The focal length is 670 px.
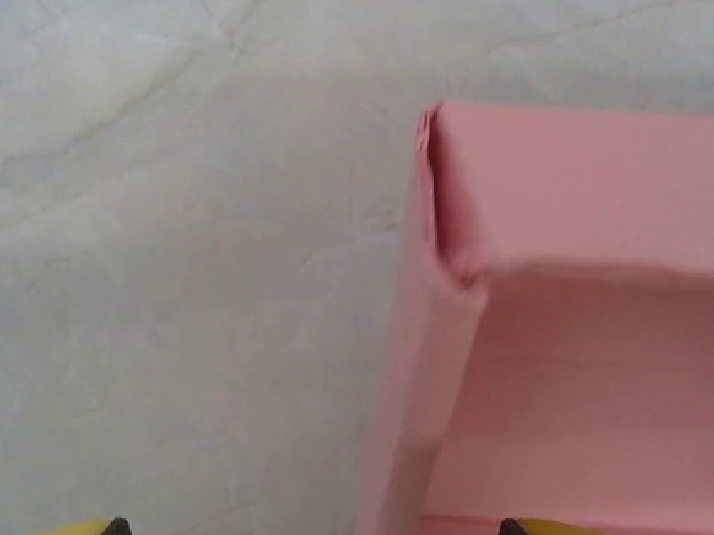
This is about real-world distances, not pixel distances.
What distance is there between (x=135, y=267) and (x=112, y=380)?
3.0 centimetres

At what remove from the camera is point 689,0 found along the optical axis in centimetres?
20.3

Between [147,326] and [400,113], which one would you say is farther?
[400,113]

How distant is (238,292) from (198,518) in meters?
0.06

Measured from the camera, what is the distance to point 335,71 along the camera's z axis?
0.623ft

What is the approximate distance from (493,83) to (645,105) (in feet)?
0.14

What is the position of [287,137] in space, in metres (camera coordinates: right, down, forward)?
(-0.019, -0.035, 0.183)

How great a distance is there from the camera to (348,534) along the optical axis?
0.15 m

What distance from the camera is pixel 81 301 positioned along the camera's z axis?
6.53 inches

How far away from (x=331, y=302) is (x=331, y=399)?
0.02 meters

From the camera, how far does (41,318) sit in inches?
6.46

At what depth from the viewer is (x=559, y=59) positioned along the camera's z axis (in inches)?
7.67

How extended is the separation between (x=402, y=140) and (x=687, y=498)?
0.11 metres

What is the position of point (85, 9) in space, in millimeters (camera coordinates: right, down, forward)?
(-80, -76, 192)

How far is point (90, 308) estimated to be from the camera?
0.543 ft

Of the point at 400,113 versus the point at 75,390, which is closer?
the point at 75,390

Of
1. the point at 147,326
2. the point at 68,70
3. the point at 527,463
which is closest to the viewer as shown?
the point at 527,463

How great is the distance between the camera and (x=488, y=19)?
19.8cm

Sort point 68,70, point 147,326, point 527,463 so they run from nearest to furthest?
point 527,463
point 147,326
point 68,70

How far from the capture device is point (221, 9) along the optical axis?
19.4cm

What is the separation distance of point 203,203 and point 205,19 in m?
0.06

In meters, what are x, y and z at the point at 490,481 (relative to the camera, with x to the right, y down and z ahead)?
(0.029, 0.047, 0.146)

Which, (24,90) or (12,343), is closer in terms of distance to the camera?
(12,343)
